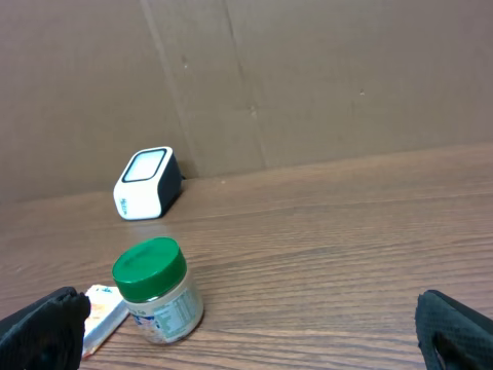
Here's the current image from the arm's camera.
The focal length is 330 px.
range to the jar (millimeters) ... 291
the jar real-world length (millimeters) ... 99
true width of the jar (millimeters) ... 62
